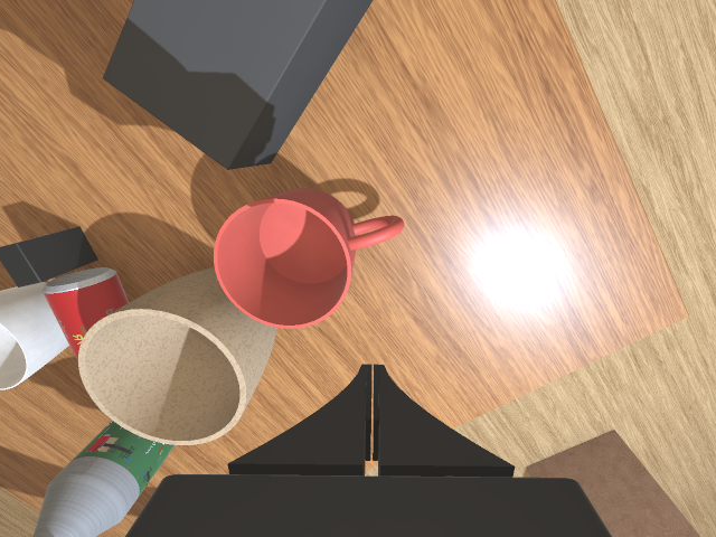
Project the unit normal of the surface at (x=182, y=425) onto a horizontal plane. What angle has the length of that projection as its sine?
89°
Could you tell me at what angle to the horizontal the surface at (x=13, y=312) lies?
85°
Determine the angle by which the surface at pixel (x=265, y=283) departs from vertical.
2°
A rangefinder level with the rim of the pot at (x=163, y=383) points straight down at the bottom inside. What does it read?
10.3 cm
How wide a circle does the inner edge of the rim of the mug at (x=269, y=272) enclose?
9.2 cm
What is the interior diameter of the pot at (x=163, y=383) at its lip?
11.2 cm
